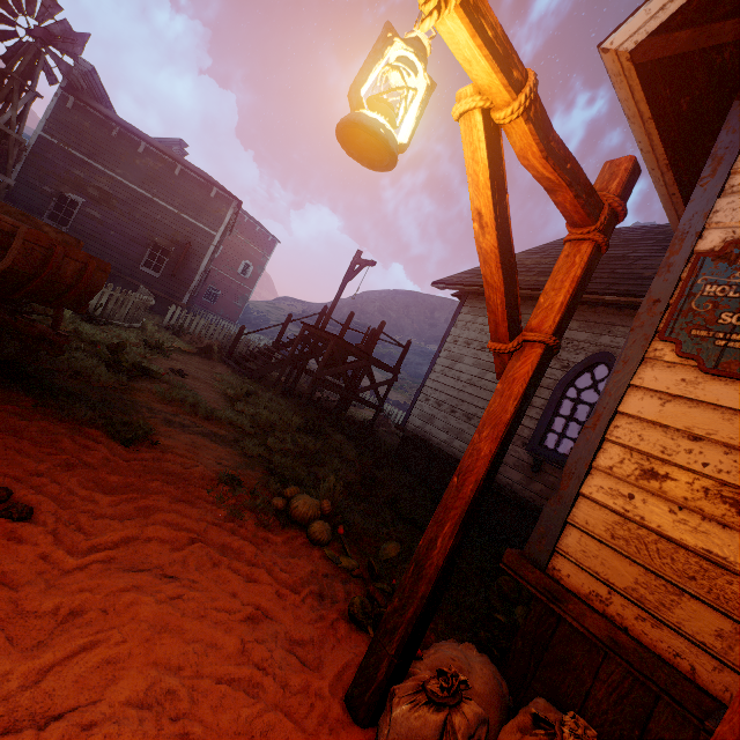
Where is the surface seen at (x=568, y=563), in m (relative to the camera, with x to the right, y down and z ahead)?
(1.35, 1.32, 2.52)

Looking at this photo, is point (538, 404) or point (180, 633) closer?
point (180, 633)

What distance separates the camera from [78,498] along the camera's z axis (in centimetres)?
259

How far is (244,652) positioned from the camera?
2037 mm

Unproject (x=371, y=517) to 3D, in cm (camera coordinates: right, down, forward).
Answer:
(2, 194, 486)

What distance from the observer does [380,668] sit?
1954 millimetres

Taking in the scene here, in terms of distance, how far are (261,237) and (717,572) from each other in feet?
138

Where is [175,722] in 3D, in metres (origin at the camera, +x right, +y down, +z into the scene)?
(-0.81, 1.47, 1.55)

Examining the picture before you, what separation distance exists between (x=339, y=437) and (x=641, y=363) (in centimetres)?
675

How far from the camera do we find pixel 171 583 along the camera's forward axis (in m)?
2.25

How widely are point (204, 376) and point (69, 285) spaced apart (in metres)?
5.56

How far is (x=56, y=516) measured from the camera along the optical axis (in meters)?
2.32

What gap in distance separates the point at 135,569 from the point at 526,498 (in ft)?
20.9

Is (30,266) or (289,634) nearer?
(289,634)

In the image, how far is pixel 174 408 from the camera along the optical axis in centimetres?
550

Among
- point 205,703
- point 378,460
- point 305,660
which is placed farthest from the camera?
point 378,460

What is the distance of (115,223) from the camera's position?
57.5 ft

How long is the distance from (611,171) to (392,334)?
67.2m

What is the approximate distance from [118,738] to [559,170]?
9.78ft

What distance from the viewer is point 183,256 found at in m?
18.4

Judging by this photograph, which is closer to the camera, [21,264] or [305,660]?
[305,660]

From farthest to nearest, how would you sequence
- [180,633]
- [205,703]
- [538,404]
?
[538,404], [180,633], [205,703]

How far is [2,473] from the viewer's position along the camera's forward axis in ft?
8.16
